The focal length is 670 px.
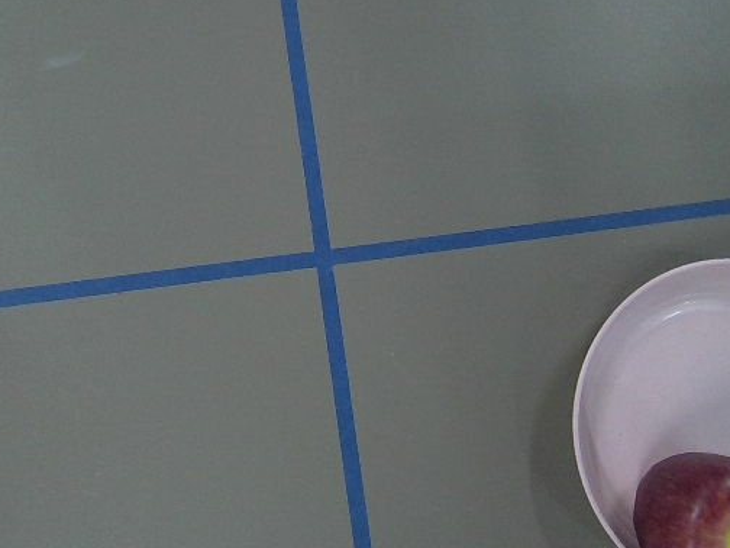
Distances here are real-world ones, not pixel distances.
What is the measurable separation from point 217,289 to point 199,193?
6.0 centimetres

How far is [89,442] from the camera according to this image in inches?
15.31

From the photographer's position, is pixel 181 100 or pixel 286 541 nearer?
pixel 286 541

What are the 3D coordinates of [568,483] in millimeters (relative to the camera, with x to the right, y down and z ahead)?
(123, 127, 402)

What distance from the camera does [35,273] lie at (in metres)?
0.401

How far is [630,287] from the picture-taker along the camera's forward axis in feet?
1.382

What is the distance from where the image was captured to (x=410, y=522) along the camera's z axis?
15.47 inches

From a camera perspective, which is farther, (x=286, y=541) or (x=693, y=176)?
(x=693, y=176)

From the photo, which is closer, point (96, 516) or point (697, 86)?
point (96, 516)

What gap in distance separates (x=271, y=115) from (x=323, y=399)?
0.586 ft

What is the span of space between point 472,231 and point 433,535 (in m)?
0.185

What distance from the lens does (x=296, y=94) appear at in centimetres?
42.6

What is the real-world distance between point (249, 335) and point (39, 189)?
0.154 meters

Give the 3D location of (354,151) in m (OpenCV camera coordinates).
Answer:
(-0.007, -0.077, 0.423)

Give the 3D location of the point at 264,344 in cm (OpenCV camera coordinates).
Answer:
(-6.0, 4.2, 40.3)

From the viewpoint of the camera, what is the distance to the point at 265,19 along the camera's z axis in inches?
17.02

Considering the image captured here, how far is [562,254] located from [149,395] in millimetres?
266

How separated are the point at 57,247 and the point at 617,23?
15.07 inches

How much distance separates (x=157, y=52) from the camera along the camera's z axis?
1.394ft

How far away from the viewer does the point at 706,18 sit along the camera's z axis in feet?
1.478

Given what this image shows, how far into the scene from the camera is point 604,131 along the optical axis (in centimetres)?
43.5
